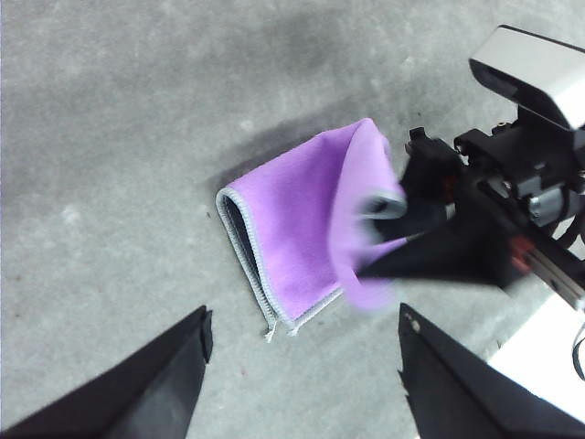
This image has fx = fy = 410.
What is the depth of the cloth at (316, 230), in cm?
28.0
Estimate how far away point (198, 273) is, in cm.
28.0
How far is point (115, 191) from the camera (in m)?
0.255
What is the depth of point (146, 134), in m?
0.265
